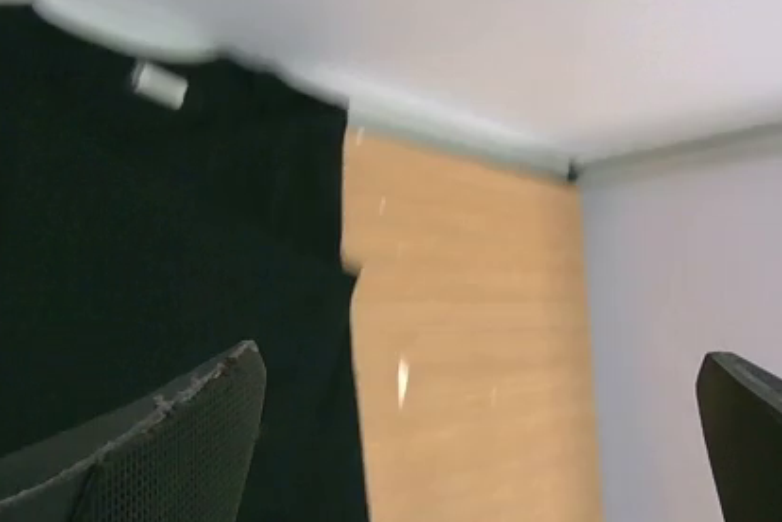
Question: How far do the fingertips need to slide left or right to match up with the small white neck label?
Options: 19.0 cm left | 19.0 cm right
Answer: 19.0 cm left

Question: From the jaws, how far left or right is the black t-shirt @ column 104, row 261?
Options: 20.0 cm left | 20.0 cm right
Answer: 20.0 cm left

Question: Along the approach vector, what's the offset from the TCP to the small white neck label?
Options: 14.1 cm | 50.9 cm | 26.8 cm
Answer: 26.8 cm

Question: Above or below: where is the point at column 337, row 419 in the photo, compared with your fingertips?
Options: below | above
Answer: below

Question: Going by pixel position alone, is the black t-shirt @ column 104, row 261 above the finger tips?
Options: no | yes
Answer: yes

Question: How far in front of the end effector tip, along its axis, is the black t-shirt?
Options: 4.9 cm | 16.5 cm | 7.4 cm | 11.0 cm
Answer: 16.5 cm

